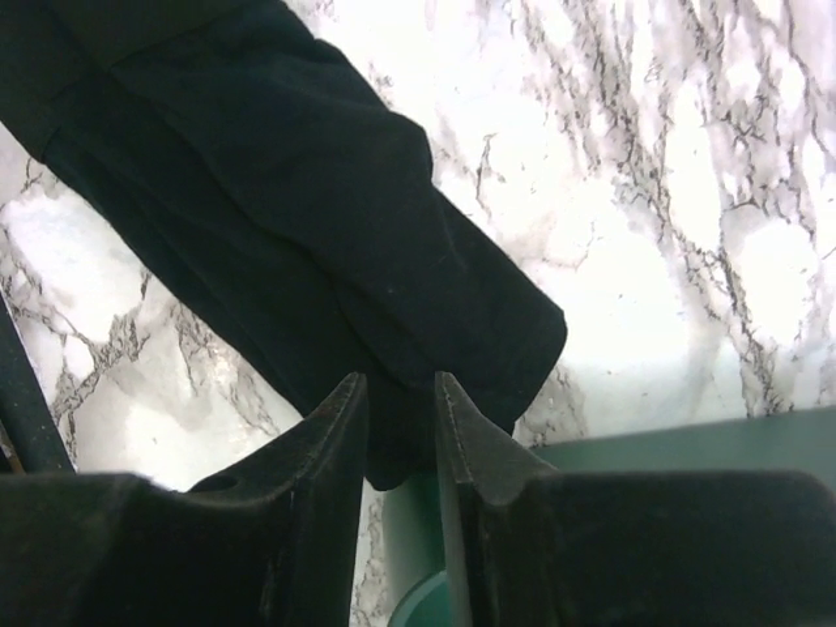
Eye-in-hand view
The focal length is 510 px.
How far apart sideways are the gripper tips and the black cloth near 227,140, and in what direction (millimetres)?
Roughly 52 mm to the left.
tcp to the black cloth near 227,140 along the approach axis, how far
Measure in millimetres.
60 mm.
